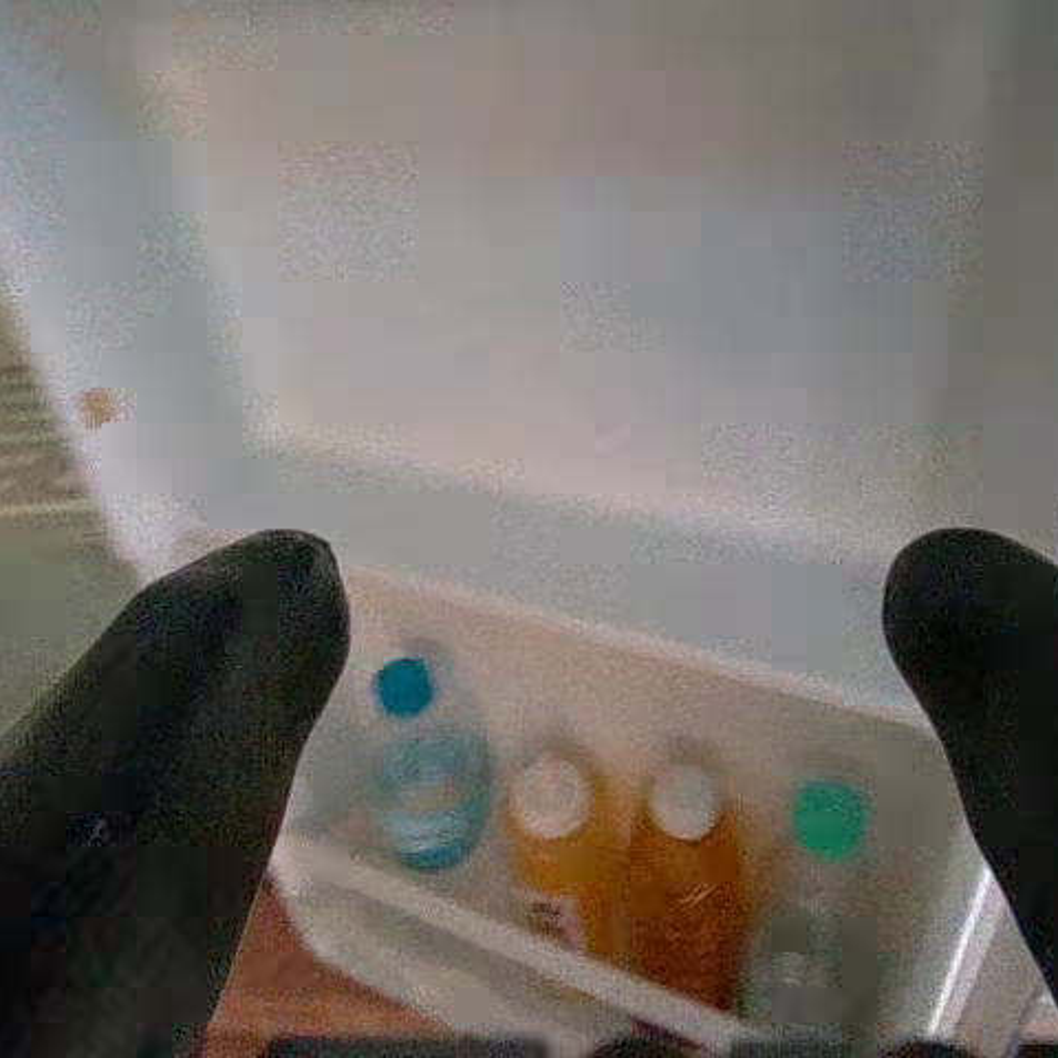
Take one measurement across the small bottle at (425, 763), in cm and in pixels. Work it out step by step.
True size ≈ 5.7 cm
Edge pixels: (375, 763), (488, 763)
Size in pixels = 488 - 375 = 113 px
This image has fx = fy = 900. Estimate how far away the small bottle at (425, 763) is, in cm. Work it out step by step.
Depth = focal length · true size / size in pixels = 900 · 5.7 / 113 = 45.4 cm
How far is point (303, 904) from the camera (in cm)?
47.4
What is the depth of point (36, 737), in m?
0.065
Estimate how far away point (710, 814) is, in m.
0.381
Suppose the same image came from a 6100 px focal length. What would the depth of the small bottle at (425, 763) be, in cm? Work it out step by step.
Depth = focal length · true size / size in pixels = 6100 · 5.7 / 113 = 307.7 cm
